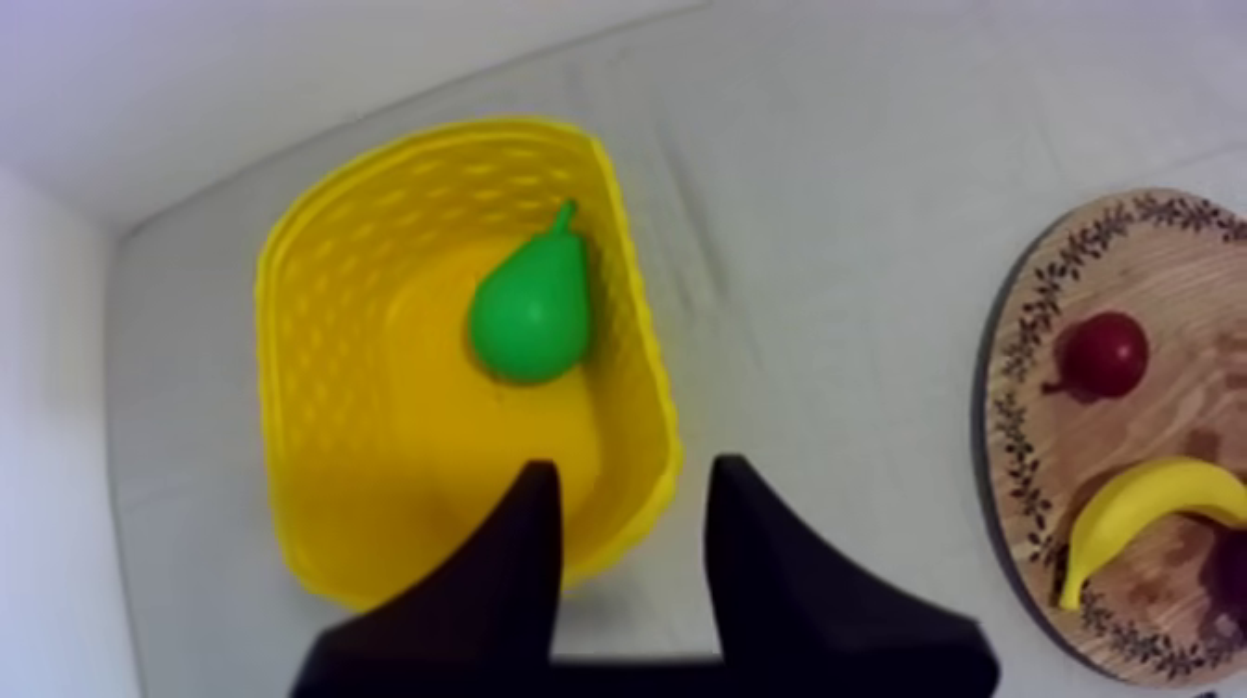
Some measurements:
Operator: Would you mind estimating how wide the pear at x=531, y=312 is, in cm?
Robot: 5.8 cm wide.
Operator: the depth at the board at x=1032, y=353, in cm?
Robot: It's roughly 36.5 cm from the lens.
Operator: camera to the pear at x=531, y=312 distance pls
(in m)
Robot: Its depth is about 0.354 m.
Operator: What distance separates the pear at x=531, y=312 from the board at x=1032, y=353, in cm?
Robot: About 28.2 cm apart.
